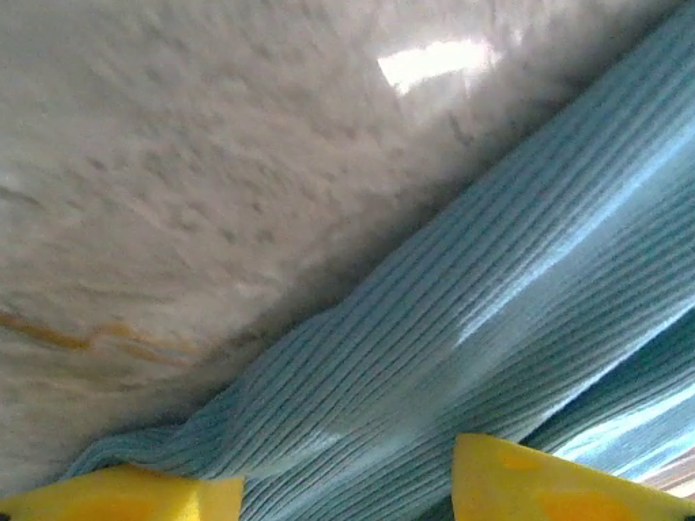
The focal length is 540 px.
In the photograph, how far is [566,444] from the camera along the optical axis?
10.6cm

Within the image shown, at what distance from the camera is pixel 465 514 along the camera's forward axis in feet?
0.27

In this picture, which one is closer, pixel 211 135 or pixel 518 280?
pixel 211 135

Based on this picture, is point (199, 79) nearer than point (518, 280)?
Yes

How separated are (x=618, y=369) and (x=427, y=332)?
5.2 cm

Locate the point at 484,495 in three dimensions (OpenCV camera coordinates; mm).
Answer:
(19, 33, 74)

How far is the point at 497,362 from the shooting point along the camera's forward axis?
87mm

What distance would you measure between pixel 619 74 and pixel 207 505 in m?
0.08

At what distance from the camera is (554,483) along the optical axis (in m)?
0.07

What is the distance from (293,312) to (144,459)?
0.03 meters

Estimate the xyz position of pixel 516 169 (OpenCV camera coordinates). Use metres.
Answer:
(0.021, -0.011, 0.067)

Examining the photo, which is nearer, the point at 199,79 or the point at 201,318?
the point at 199,79

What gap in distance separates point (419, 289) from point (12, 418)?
0.06 meters

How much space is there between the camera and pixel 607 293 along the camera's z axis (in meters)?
0.08

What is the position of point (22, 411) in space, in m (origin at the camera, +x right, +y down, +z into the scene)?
(-0.042, 0.019, 0.067)

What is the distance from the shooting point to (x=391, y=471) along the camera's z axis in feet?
0.31

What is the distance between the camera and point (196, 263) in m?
0.06

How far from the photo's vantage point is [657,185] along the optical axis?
0.07 m

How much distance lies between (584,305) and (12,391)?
0.08 meters

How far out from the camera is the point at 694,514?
0.06 metres

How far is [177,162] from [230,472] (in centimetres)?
4.6
